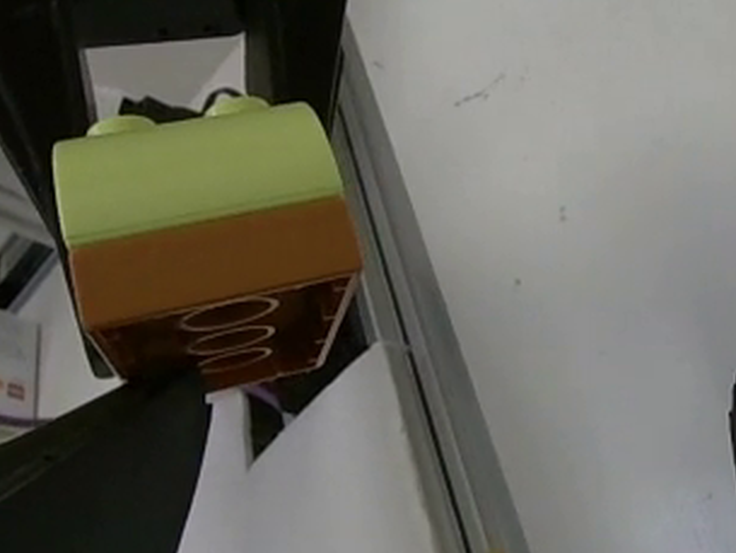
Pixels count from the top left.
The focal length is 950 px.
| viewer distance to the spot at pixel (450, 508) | 45.3 centimeters. |
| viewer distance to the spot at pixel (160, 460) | 13.6 centimeters. |
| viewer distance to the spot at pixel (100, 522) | 11.8 centimeters. |
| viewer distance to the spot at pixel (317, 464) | 53.3 centimeters. |
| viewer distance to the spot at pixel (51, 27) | 16.3 centimeters. |
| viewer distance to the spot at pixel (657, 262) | 40.4 centimeters. |
